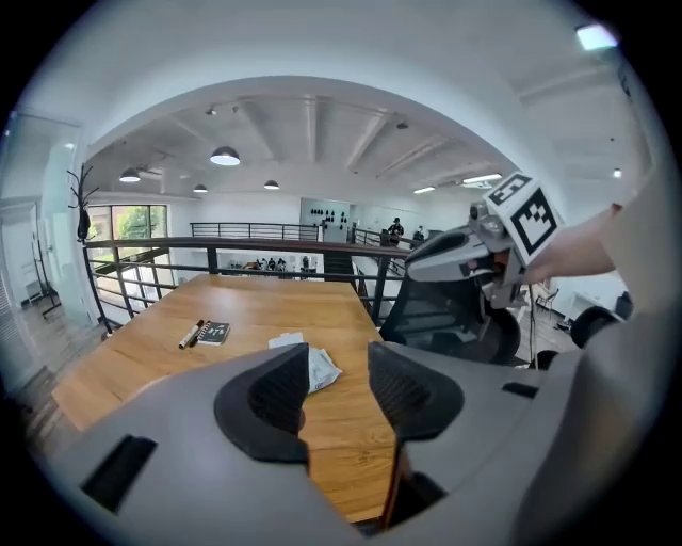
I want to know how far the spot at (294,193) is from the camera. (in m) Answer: Roughly 5.742 m
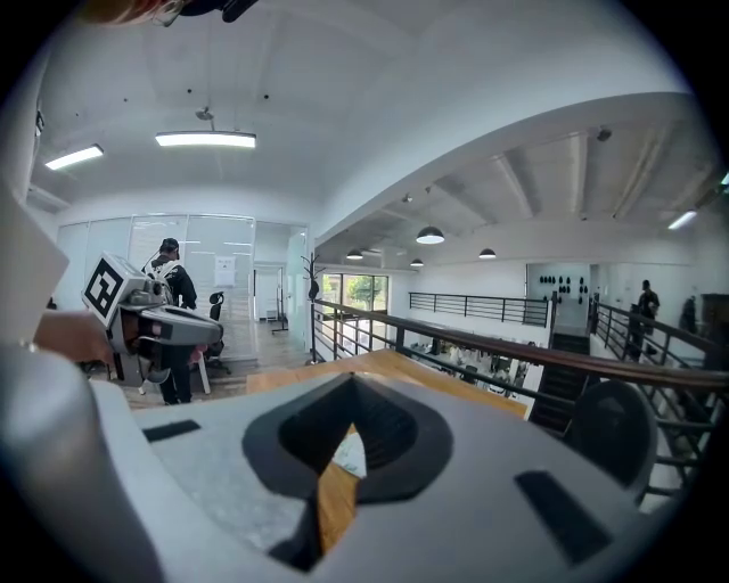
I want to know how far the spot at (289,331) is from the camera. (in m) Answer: Roughly 3.705 m
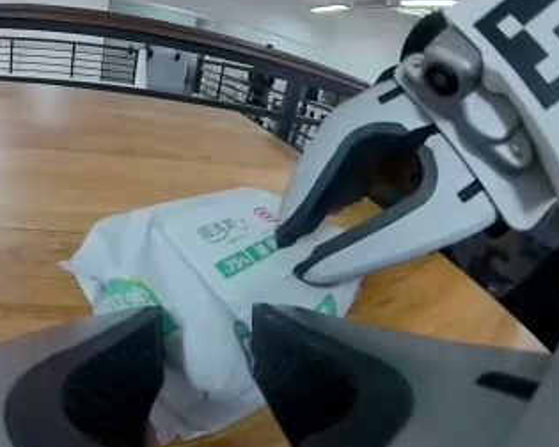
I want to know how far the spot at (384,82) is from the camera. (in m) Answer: Roughly 0.148 m
